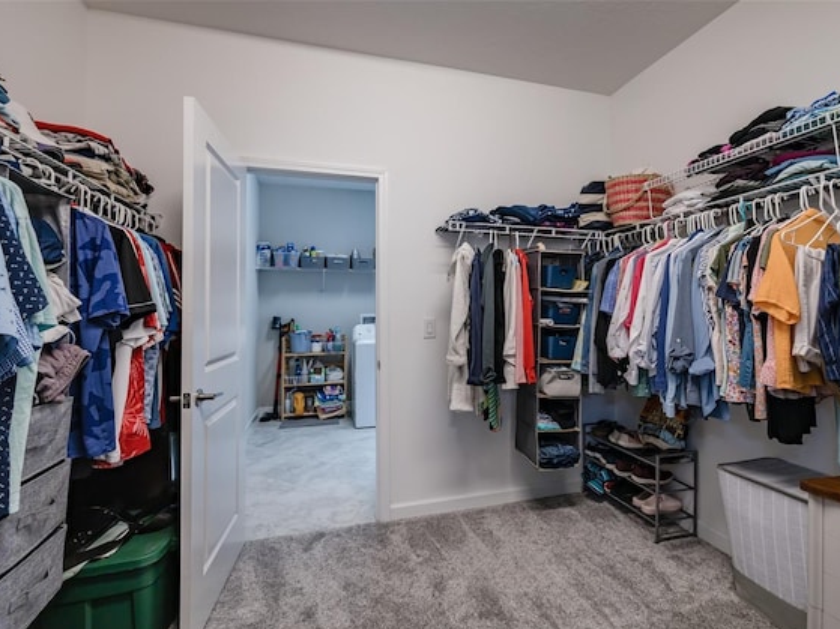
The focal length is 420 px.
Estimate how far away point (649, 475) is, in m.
2.416
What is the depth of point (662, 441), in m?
2.350
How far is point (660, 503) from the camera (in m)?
2.279
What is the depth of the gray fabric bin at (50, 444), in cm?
105.5
